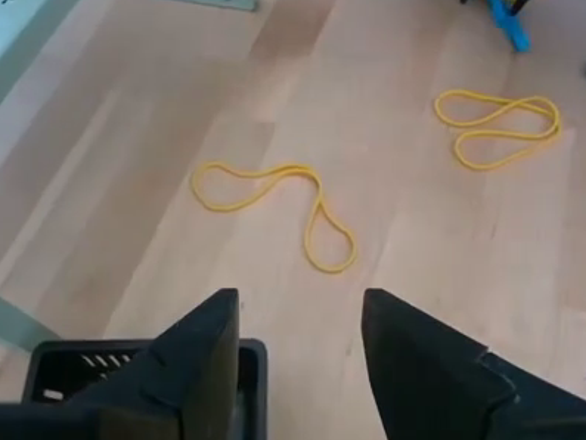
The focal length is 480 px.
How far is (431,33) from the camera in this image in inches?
14.68

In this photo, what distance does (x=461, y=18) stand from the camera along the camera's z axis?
37.7 centimetres

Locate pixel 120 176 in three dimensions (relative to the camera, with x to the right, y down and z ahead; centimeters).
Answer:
(-12.2, -3.1, 32.8)

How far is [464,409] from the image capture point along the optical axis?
0.07 metres

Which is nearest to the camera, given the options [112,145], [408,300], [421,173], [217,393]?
[217,393]

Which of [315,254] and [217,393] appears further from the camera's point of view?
[315,254]

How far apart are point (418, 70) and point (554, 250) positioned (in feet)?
0.51

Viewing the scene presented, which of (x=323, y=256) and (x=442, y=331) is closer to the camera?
(x=442, y=331)

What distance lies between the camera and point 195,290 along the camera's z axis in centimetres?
28.5

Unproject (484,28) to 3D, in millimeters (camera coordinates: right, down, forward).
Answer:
(143, -143, 370)

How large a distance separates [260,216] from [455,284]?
0.12 meters

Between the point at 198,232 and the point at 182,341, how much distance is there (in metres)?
0.23

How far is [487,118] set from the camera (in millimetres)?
330

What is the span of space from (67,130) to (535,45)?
13.82 inches

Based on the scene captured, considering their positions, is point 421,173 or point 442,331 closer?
point 442,331

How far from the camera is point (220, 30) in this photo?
391mm

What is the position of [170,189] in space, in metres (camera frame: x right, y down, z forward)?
(-0.084, -0.021, 0.321)

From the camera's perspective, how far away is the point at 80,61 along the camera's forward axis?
1.265ft

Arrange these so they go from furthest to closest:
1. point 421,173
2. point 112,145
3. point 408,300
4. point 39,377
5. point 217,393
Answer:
point 112,145
point 421,173
point 408,300
point 39,377
point 217,393

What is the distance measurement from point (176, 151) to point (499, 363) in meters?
0.29

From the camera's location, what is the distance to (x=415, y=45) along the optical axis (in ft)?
1.21

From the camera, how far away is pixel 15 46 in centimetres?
17.7

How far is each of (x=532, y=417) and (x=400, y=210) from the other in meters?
0.25
